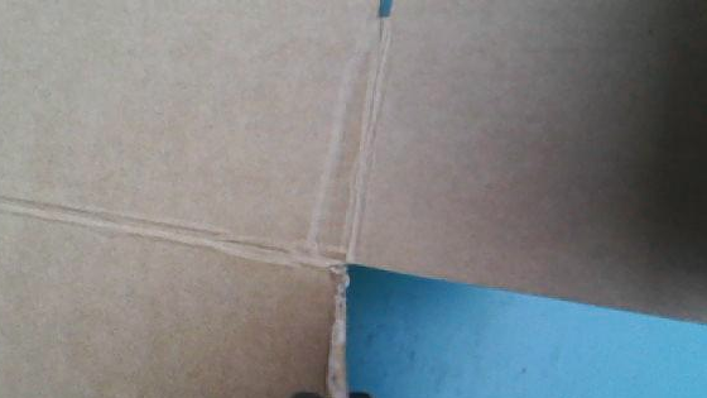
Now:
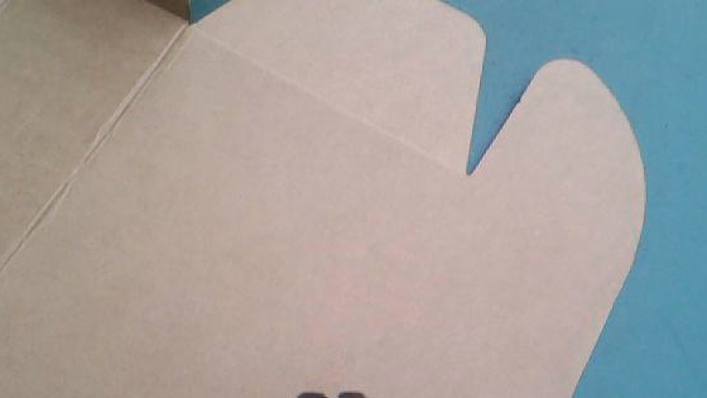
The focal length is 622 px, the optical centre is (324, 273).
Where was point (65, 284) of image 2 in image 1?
out of view
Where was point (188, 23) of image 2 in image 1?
out of view
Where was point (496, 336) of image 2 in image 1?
out of view
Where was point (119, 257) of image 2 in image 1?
out of view
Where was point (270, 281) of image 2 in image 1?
out of view
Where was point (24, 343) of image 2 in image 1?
out of view
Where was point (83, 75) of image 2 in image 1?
out of view
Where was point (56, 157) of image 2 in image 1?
out of view
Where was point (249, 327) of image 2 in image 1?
out of view
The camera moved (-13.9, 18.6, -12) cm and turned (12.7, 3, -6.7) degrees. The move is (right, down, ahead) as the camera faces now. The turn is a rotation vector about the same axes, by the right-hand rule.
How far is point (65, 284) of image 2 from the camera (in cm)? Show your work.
Same point in image 1: out of view, so can't triangulate
Depth ≈ 32.0 cm
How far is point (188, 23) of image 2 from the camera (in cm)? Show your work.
Same point in image 1: out of view, so can't triangulate
Depth ≈ 36.6 cm
